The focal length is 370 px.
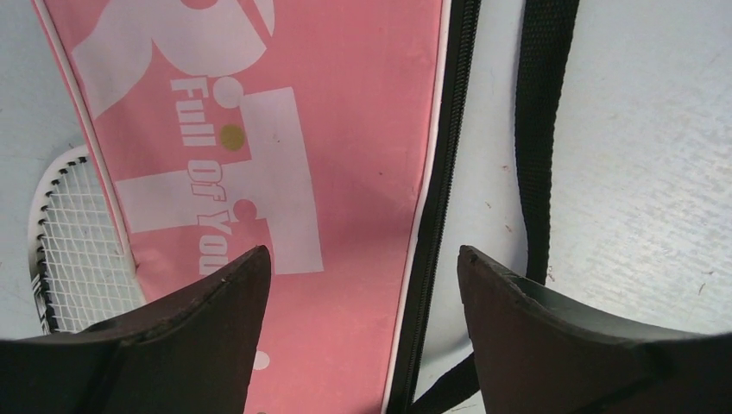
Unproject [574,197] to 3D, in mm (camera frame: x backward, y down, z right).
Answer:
(-160, -4, 89)

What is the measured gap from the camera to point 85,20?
161mm

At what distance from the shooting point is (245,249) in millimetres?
176

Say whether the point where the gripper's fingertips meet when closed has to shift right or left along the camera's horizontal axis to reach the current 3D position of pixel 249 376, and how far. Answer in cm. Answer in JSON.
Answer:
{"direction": "left", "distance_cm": 3.8}

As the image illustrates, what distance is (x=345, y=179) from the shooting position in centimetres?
16.2

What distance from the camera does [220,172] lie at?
0.17 meters

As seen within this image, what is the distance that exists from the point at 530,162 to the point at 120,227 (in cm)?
20.1

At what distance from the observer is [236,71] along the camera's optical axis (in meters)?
0.16

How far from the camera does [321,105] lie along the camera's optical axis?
0.15 meters

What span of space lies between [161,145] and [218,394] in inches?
4.83

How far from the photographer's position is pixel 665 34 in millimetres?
134

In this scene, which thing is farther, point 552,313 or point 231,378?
point 231,378

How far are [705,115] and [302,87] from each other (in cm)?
15.7

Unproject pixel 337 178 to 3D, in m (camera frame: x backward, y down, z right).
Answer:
(-0.162, -0.013, -0.013)

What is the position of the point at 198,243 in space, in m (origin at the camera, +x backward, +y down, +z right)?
(-0.180, 0.017, -0.082)

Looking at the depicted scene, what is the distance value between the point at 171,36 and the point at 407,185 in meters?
0.12

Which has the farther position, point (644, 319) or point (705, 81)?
point (644, 319)

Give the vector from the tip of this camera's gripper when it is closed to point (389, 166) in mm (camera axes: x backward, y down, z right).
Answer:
(-8, -36, 11)

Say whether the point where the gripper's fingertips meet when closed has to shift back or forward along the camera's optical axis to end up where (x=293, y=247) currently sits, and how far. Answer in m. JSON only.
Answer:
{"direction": "forward", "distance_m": 0.022}

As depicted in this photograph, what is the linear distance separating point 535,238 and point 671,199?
55 millimetres

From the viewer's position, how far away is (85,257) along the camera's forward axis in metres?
0.23

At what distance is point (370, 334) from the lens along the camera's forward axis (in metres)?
0.18

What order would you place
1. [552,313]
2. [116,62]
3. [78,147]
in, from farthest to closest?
[78,147], [116,62], [552,313]

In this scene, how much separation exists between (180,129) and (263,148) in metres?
0.04

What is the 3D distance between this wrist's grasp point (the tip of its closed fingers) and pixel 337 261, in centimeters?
2.6

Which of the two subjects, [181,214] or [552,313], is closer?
[552,313]

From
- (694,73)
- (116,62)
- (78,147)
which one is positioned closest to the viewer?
(694,73)
